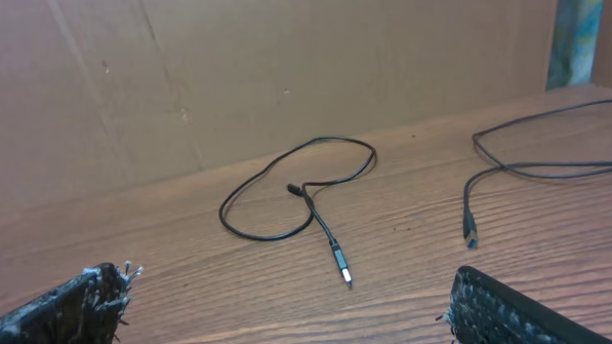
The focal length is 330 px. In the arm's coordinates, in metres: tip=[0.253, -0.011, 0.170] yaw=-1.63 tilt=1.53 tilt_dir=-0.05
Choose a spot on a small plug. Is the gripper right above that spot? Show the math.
Small plug: at (471, 236)
Spot straight below the gripper: below the image
Gap right in the image ≈ 0.144 m
Gap up in the image ≈ 0.195 m
Image right, in the arm's axes = (cos(yaw), sin(yaw)) = (cos(-1.63), sin(-1.63)) = (-0.059, -0.998)
Image up, in the arm's axes = (-sin(yaw), cos(yaw)) = (0.998, -0.059)
Move = gap right × image right + gap up × image up = 0.144 × (-0.059, -0.998) + 0.195 × (0.998, -0.059) = (0.186, -0.155) m
New position = tip + move = (0.253, -0.011) + (0.186, -0.155) = (0.439, -0.166) m
Distance to move = √(0.186² + (-0.155)²) = 0.242 m
Lined up (within 0.02 m)? 0.242 ≥ 0.02, so no
